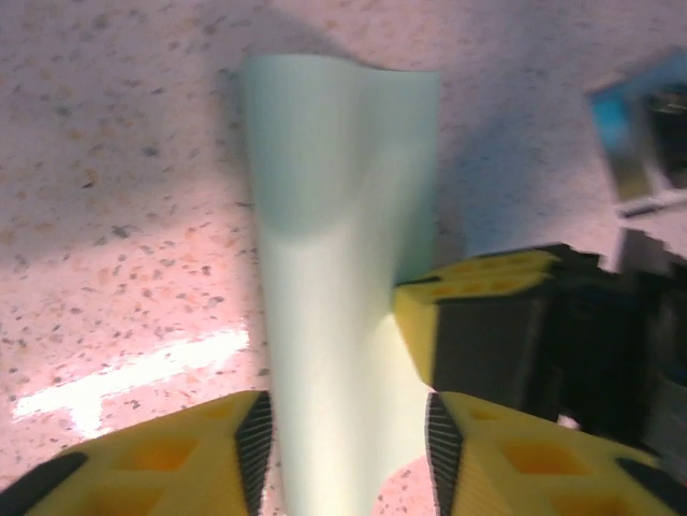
Distance of the surface at (673, 343) from the lens?

0.105 m

Depth reading at the surface at (392, 219)?

0.174 m

The surface at (50, 364) — depth?

0.129 m

The surface at (458, 486) nearer to the lens than the surface at (164, 92)? Reply YES or NO.

YES

What's the camera depth reading for the surface at (435, 423)?

0.086 m

